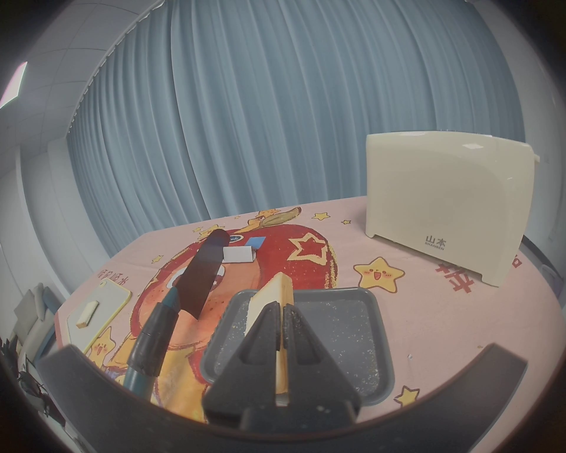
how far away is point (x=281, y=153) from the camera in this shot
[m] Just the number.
0.832
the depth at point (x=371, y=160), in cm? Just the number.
18.0
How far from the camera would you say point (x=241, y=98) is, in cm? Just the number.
70.3
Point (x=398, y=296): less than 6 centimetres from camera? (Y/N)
N.
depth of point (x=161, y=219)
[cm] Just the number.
122.2
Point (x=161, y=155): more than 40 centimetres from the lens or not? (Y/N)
Y.
